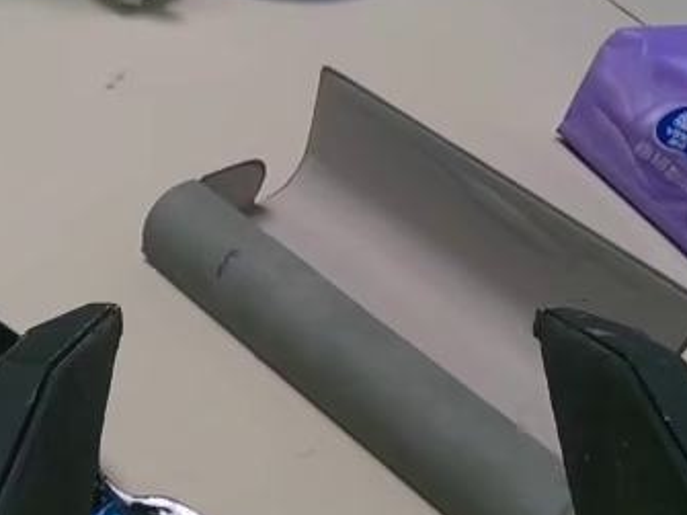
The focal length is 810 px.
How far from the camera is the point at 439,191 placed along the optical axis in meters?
0.29

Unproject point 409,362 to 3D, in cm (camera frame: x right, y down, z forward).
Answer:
(1.8, 3.0, 23.1)

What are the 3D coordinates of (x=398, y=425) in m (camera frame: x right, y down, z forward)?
(0.015, 0.048, 0.232)

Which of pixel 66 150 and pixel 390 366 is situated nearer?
pixel 390 366

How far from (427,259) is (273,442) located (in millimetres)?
106

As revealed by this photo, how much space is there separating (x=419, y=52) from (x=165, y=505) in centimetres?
32.1

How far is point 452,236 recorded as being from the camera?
296 mm

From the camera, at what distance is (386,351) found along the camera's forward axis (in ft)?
0.76

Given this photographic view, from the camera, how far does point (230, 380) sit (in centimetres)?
23.9

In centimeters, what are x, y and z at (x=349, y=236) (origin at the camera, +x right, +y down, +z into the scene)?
(0.2, -0.8, 30.5)

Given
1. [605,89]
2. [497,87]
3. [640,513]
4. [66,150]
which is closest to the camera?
[640,513]

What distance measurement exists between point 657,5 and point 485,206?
43.5 cm

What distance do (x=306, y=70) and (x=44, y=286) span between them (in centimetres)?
20.3

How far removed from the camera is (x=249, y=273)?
0.25 metres

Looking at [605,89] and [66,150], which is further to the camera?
[605,89]

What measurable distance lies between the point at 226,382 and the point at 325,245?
0.254ft

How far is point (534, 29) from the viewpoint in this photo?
52.7 centimetres

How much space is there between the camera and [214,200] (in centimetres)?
26.2

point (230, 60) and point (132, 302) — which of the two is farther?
point (230, 60)

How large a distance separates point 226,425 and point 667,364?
14.5cm

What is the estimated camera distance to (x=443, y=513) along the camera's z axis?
0.743 ft

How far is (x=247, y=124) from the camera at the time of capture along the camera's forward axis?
0.35 metres

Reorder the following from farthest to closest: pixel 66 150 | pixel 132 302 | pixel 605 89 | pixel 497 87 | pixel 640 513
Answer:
1. pixel 497 87
2. pixel 605 89
3. pixel 66 150
4. pixel 132 302
5. pixel 640 513
